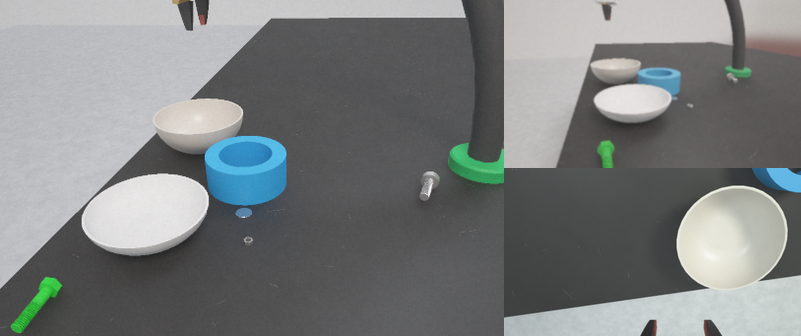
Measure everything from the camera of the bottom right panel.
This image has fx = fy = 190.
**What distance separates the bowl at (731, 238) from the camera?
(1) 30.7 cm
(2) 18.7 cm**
(1)

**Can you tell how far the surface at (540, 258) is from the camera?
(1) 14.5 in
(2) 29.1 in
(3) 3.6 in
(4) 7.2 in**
(1)

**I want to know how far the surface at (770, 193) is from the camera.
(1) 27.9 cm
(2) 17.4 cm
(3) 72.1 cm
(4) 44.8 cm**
(1)

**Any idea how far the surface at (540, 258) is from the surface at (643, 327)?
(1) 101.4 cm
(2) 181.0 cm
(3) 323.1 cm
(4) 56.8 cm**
(1)

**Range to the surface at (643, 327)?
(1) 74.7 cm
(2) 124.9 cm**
(2)

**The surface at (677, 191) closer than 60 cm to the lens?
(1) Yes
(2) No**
(1)

